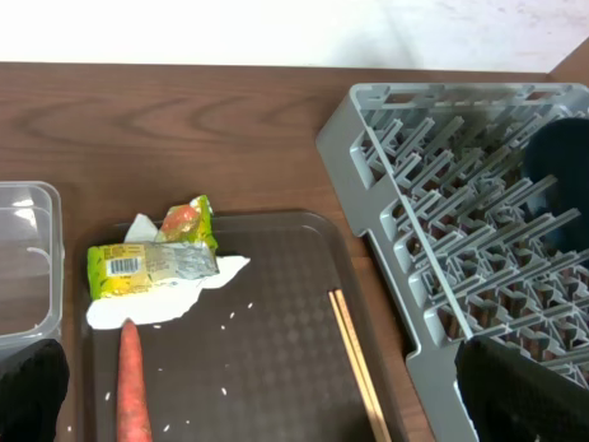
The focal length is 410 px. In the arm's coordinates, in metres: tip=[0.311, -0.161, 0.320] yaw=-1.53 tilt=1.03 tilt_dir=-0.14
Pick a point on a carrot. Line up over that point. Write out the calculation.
Carrot: at (131, 404)
Going straight down, the gripper lands at: (151, 436)
Error right in the picture: about -0.021 m
Error up in the picture: about 0.022 m
Picture right, in the arm's axes = (cos(yaw), sin(yaw)) = (cos(-1.53), sin(-1.53)) = (0.041, -0.999)
Picture up, in the arm's axes = (-sin(yaw), cos(yaw)) = (0.999, 0.041)
Move = error right * picture right + error up * picture up = -0.021 * (0.041, -0.999) + 0.022 * (0.999, 0.041) = (0.021, 0.022) m
Target = tip + move = (0.311, -0.161) + (0.021, 0.022) = (0.332, -0.139) m
Distance to move = sqrt(0.021^2 + 0.022^2) = 0.030 m
Already lined up (within 0.02 m)? 0.030 >= 0.02, so no
